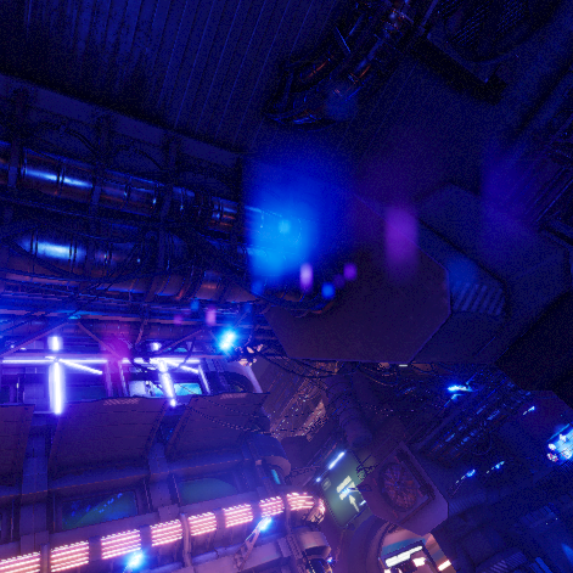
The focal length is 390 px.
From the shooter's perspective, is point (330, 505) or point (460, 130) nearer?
point (460, 130)

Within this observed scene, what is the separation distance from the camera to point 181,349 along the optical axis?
25305 millimetres

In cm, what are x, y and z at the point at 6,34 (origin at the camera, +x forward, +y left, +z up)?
(687, 516, 462)

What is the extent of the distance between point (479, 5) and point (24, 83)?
10600 mm

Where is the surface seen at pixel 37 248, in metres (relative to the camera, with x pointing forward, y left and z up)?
(7.39, 5.01, 0.75)

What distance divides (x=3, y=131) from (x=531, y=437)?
54.0 m

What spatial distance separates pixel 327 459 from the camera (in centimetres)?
4799

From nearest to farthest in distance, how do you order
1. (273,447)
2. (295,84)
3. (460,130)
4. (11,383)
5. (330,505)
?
(295,84) → (460,130) → (11,383) → (273,447) → (330,505)

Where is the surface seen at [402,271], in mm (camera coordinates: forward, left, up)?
(10811, -3043, 371)

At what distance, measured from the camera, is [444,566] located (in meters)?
78.6

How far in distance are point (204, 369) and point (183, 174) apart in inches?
648

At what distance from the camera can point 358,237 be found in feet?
39.9

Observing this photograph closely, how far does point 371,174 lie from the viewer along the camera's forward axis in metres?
13.0

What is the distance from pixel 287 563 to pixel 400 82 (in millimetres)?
19146

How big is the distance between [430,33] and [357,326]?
7472mm

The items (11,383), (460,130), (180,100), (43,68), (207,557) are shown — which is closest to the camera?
(43,68)

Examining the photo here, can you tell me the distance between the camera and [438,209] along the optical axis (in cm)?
1411

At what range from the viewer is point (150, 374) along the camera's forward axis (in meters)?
21.6

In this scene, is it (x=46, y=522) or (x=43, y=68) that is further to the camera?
(x=46, y=522)

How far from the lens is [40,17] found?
6.96 m

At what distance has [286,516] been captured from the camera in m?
18.1

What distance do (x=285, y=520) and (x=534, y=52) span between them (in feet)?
64.6

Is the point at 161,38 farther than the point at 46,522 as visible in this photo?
No
